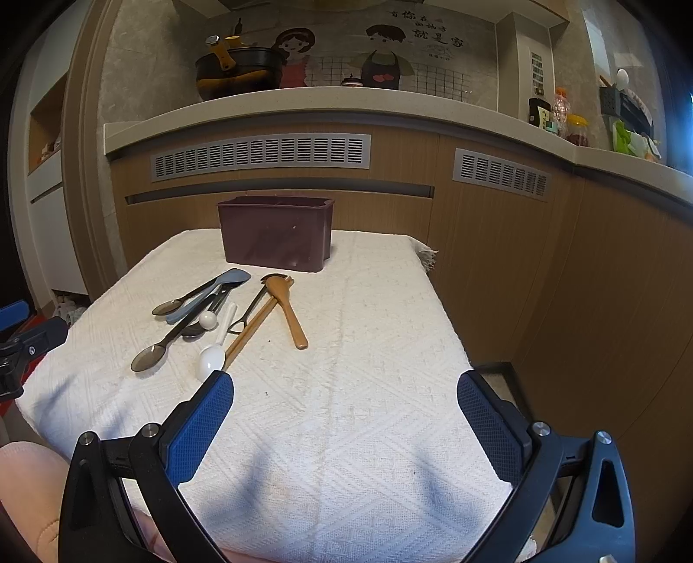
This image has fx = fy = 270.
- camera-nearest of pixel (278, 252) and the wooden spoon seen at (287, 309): wooden spoon seen at (287, 309)
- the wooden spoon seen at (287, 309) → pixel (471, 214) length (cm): 50
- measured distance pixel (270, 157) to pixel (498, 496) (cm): 68
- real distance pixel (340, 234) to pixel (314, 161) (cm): 18
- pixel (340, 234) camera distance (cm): 58
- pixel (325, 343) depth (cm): 27
